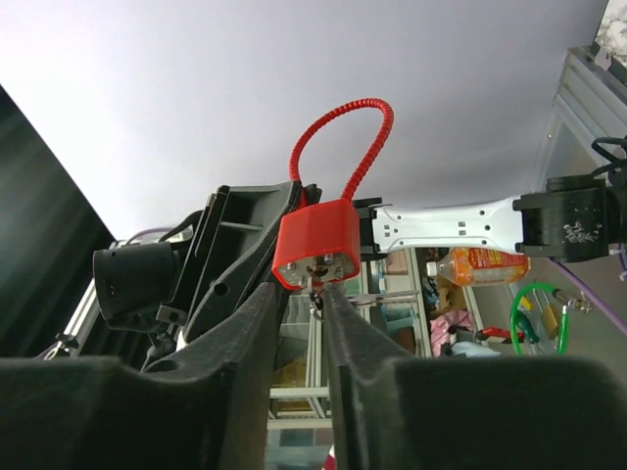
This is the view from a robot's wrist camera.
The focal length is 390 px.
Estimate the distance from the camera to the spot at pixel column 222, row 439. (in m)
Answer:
around 0.07 meters
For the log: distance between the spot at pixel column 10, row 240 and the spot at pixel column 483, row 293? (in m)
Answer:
around 2.64 meters
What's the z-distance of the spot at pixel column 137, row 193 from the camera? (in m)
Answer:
around 0.82 meters
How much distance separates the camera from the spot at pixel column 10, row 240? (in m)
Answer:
around 2.04 meters
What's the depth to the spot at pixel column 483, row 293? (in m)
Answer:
around 2.22 meters
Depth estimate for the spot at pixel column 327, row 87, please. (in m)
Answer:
around 0.62 meters
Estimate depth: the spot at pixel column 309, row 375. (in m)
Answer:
around 2.06 meters
